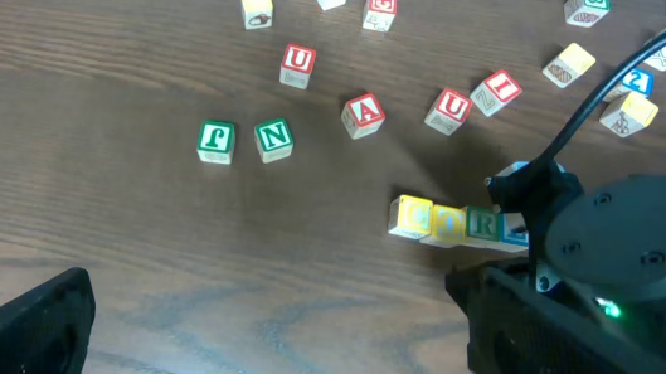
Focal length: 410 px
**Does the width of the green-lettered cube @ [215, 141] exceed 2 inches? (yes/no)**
No

